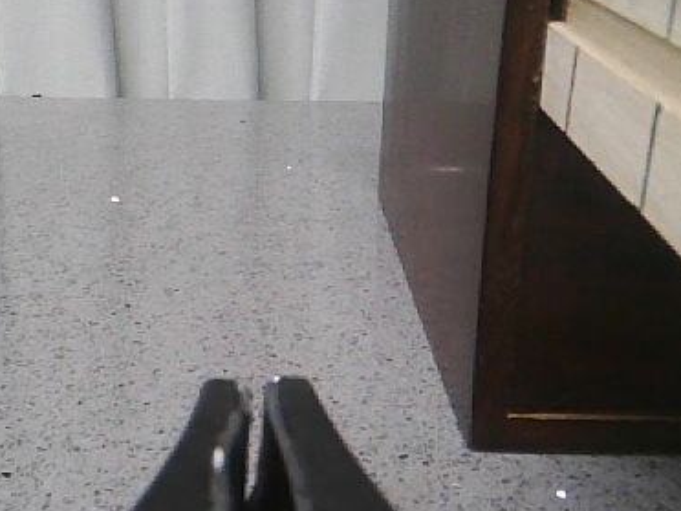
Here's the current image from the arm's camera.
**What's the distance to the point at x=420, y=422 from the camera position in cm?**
32.3cm.

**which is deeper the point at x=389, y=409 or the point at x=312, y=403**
The point at x=389, y=409.

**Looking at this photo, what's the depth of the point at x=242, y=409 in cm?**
10.4cm.

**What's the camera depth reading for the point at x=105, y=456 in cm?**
29.5cm.

